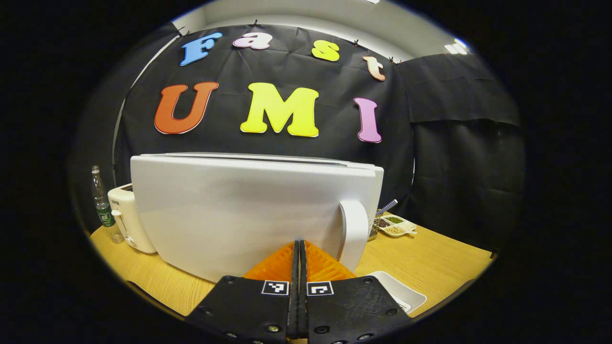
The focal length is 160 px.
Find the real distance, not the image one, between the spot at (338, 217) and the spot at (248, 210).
3.3 in
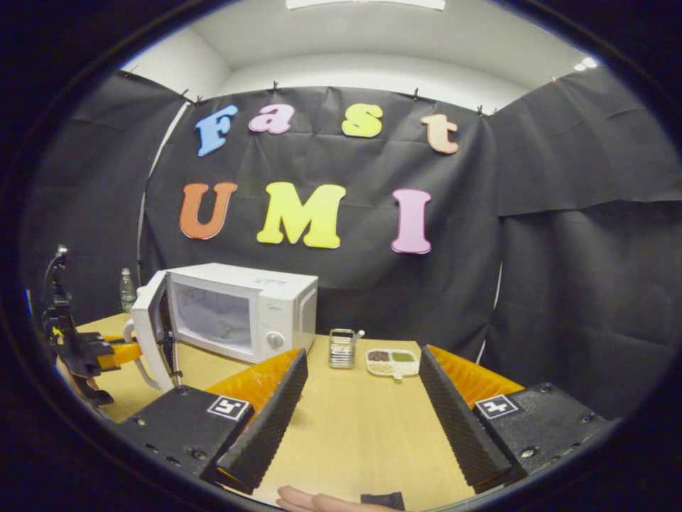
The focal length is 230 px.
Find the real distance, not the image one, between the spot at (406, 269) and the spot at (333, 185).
20.5 in
